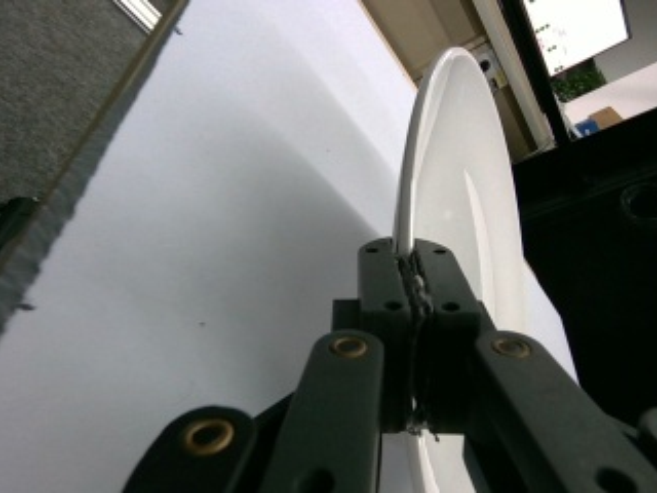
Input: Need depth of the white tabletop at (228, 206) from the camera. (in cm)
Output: around 16.6 centimetres
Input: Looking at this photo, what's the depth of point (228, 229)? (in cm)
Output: around 16.3 centimetres
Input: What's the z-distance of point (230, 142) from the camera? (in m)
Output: around 0.178 metres
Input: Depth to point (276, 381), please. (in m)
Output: around 0.158 metres
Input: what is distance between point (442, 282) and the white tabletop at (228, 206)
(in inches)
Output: around 3.8 inches
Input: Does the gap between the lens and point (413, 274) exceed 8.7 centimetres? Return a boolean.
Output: true
